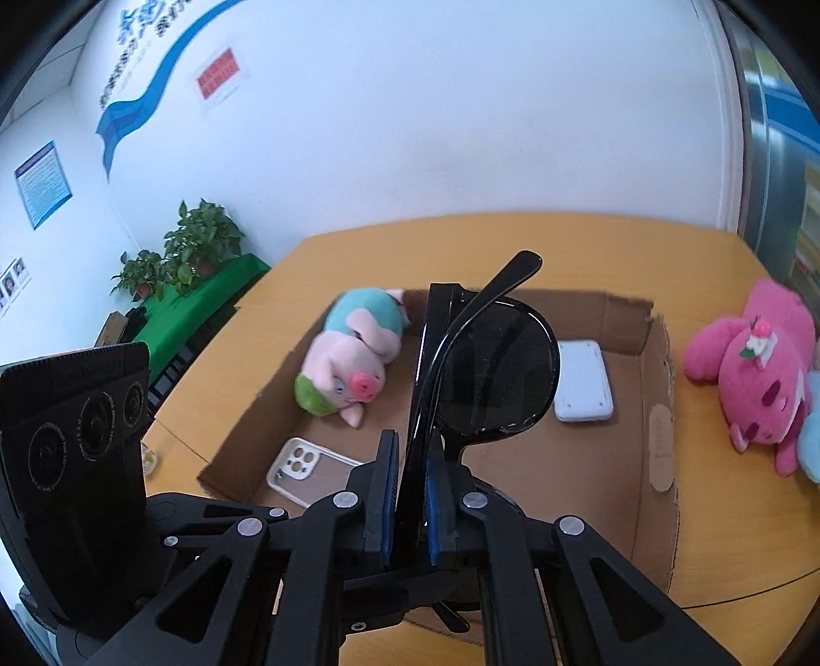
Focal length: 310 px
Input: Someone meant to say 'the left one' of the white power bank and the plush pig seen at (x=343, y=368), as the camera sees them, but said 'the right one' by mistake. Which did they intend, the white power bank or the plush pig?
Output: the plush pig
Input: To pan the camera from the plush pig toward the white power bank, which way should it turn, right or left?
Output: right
